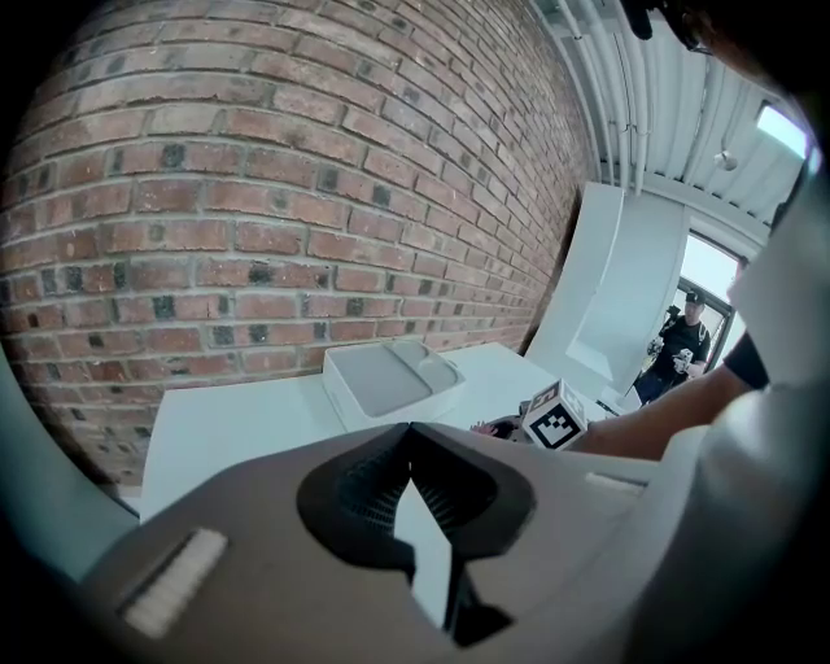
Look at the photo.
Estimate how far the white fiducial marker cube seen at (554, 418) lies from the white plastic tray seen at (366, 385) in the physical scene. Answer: About 287 mm, straight-line.
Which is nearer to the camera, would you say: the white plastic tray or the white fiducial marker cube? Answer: I'd say the white fiducial marker cube.
